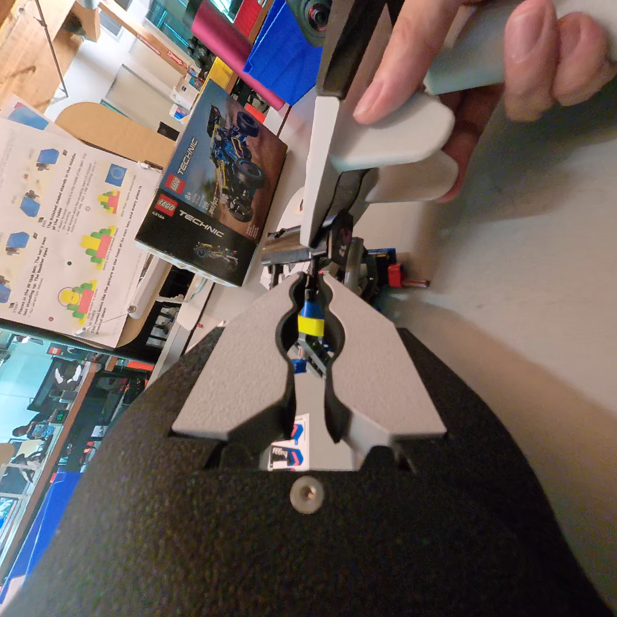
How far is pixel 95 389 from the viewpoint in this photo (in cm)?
167.0

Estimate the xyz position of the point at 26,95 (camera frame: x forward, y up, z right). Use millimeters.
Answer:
(4565, 3553, -4675)

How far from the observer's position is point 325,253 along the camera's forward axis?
141mm

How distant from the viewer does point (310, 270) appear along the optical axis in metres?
0.145

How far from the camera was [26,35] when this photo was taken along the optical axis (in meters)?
4.138

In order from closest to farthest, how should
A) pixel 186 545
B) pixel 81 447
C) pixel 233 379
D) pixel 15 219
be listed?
1. pixel 186 545
2. pixel 233 379
3. pixel 15 219
4. pixel 81 447

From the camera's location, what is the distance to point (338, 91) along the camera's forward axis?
113 millimetres

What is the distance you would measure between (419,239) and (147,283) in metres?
0.388

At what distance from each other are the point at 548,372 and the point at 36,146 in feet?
2.104

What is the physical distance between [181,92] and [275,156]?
2.037m

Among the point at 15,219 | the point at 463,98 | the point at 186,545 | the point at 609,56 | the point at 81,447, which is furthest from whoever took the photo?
the point at 81,447

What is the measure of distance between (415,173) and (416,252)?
0.175 feet

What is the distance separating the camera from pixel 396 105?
0.110m

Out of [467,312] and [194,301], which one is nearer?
[467,312]

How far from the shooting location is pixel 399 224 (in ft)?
0.663

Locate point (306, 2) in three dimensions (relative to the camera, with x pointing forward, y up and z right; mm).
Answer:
(168, 191, -1)

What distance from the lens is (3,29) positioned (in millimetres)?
3498

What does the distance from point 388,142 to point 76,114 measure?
54.1cm

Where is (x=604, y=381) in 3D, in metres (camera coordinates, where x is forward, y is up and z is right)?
(0.098, -0.025, 0.105)

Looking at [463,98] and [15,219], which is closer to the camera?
[463,98]

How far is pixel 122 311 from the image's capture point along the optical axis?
0.420m

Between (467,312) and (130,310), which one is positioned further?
(130,310)

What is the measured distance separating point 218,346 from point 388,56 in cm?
12.3
